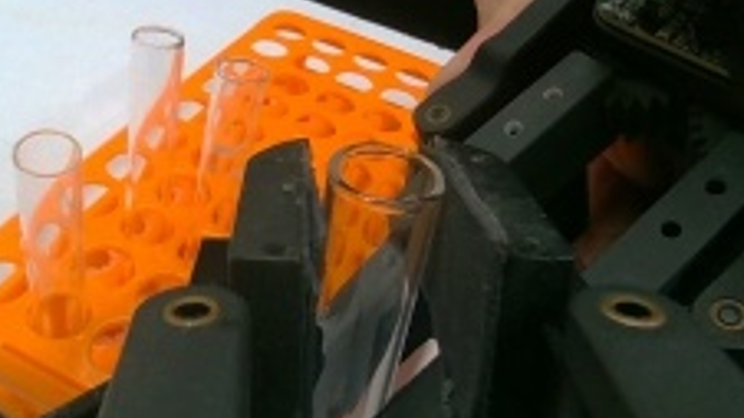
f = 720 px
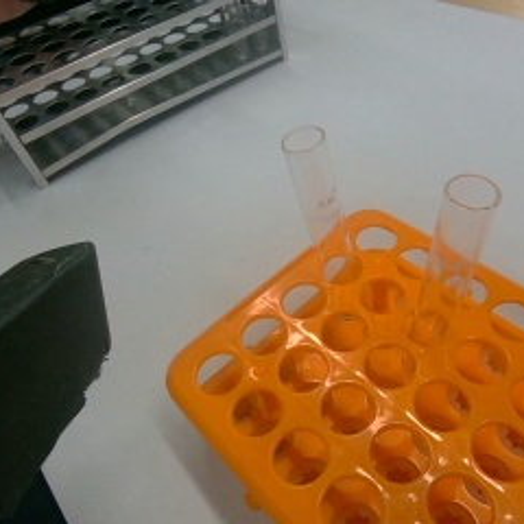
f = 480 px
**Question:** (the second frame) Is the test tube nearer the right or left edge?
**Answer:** Right

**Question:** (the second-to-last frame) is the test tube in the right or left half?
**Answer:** Left

